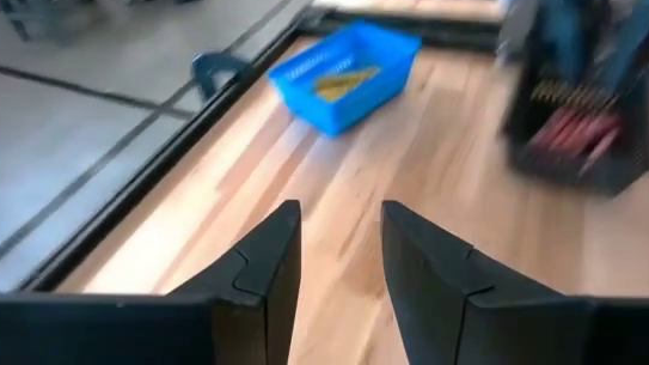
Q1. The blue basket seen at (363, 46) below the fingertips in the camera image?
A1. No.

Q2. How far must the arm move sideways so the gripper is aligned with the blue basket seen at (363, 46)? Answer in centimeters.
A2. Right 6.1 centimetres.

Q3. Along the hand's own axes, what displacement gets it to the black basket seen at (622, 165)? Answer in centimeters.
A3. Right 23.0 centimetres / down 5.5 centimetres / forward 17.9 centimetres.

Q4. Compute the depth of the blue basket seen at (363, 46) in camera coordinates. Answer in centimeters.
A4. 52.4 centimetres.

